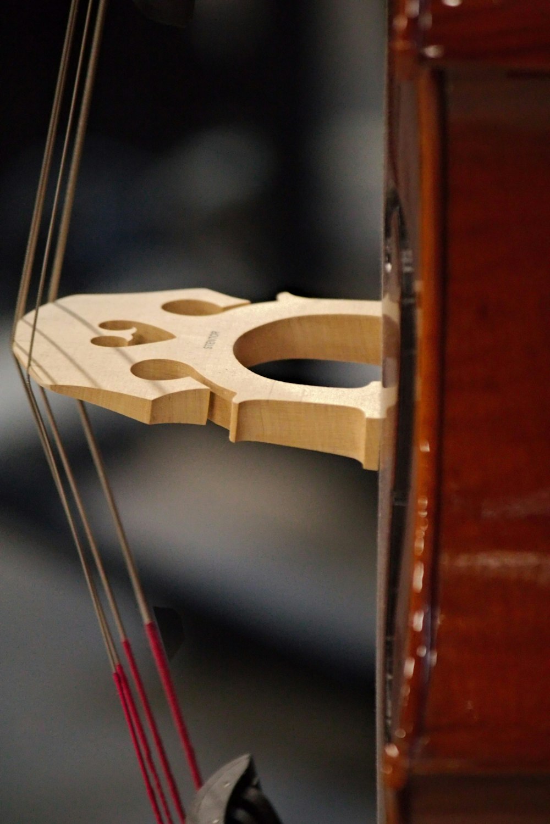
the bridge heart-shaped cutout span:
2 centimetres.
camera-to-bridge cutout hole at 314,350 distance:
32 centimetres.
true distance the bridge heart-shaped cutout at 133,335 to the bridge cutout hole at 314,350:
5 centimetres.
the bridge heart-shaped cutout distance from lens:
30 centimetres.
